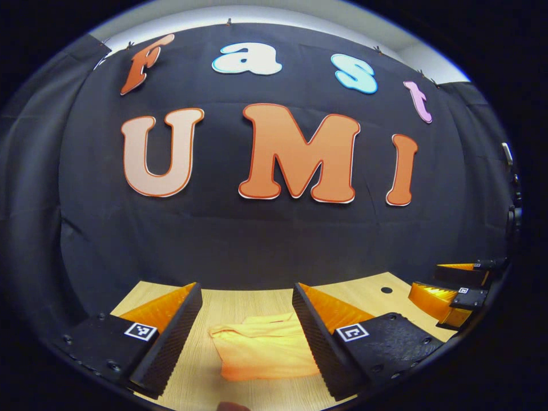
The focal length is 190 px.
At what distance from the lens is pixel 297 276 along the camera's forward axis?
0.62 meters

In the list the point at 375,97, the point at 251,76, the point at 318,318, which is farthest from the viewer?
the point at 375,97

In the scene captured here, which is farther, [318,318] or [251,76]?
[251,76]

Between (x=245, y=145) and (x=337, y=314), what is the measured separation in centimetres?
47.8

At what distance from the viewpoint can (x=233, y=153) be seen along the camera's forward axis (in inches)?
18.48

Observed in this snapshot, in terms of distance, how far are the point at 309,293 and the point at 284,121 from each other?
1.613ft

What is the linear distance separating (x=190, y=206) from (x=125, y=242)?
0.960ft

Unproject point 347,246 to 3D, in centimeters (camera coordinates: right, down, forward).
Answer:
(27.6, 16.8, 62.6)

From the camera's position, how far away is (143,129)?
1.302 feet

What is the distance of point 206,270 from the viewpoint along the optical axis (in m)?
0.55

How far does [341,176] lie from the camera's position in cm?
54.5

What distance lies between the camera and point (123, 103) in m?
0.34

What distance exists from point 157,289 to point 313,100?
0.93 m

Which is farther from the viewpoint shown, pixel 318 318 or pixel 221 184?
pixel 221 184

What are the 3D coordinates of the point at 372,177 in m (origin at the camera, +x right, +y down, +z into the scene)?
(0.357, -0.112, 0.584)

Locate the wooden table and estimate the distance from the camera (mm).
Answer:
(248, 302), 545 mm

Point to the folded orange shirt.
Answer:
(266, 354)

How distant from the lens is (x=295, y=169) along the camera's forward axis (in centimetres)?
51.2

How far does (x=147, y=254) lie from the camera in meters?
0.49
